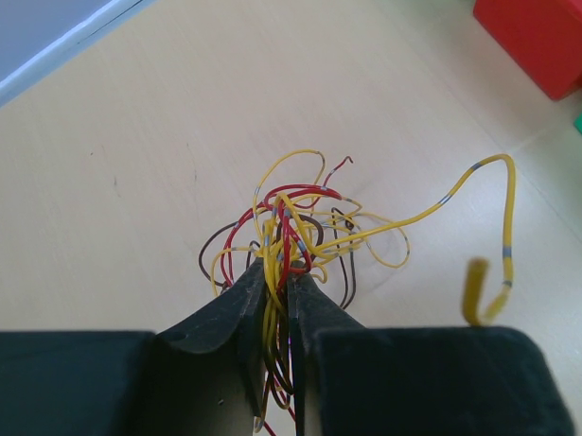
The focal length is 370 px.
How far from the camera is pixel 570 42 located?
0.747ft

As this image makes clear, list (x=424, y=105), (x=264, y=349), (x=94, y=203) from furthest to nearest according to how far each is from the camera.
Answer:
1. (x=94, y=203)
2. (x=424, y=105)
3. (x=264, y=349)

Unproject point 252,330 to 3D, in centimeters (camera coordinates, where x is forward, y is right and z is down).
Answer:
(8.9, -0.9, 2.7)

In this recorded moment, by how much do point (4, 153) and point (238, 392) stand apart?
42.6 cm

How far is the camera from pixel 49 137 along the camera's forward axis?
36.9 cm

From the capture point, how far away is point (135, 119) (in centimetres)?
35.1

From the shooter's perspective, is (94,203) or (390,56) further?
(94,203)

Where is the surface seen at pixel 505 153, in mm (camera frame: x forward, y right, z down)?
(274, 161, -48)

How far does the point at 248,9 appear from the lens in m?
0.352

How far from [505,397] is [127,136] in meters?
0.373

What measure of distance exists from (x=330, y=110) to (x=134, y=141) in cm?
18.3

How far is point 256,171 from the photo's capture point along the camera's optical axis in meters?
0.313

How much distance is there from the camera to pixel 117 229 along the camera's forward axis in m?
0.329

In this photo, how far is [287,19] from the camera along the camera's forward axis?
34.1 cm

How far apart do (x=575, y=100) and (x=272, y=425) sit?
0.328m

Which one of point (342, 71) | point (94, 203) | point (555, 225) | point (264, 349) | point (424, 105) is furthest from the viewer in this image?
point (94, 203)

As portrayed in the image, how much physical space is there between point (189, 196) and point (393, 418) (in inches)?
12.15

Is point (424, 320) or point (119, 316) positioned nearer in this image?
point (424, 320)

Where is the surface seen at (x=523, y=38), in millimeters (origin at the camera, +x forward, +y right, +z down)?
(263, 167, -129)

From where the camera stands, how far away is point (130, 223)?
32.8cm

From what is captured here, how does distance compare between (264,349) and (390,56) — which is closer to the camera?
(264,349)

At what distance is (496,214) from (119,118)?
33.9 centimetres

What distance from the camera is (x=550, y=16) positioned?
0.231 m
